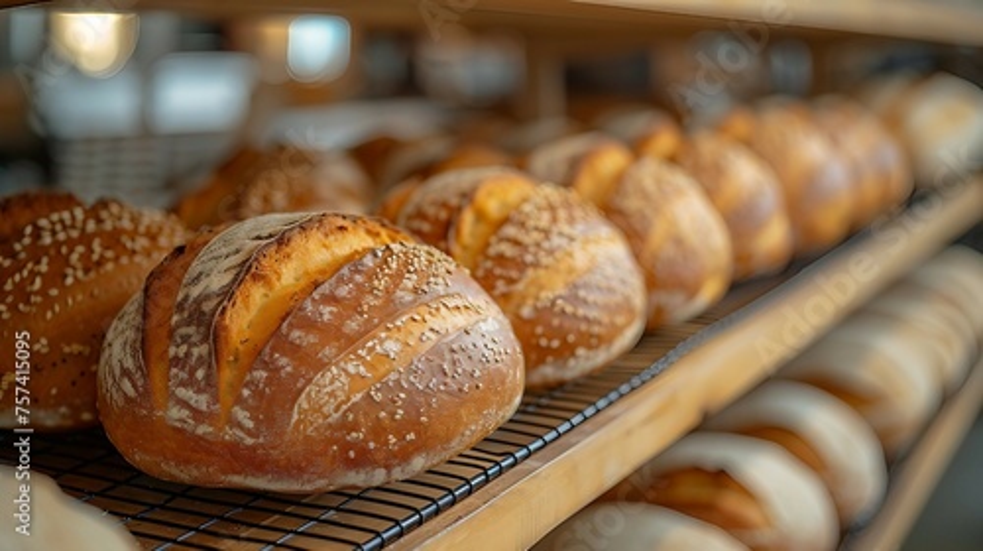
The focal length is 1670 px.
[request] Sanity check: how long is the crusty bread roll located at column 303, row 359 really?
A. 4.3 in
B. 7.9 in
C. 14.4 in
D. 26.2 in
[reply] B
